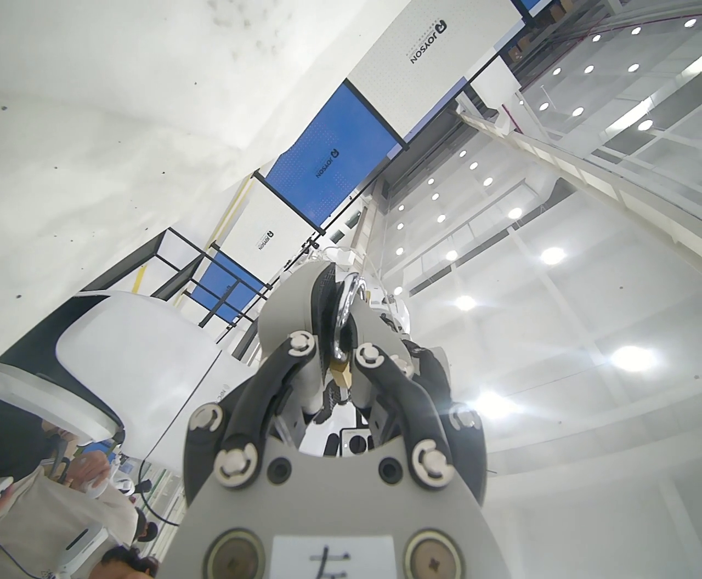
spatial distance pixel (521, 284) to pixel (563, 133) (centimeters) = 560
pixel (624, 267) camera distance (centimeters) = 617
pixel (555, 355) depth (centimeters) = 664
pixel (521, 284) observed depth (centimeters) = 809
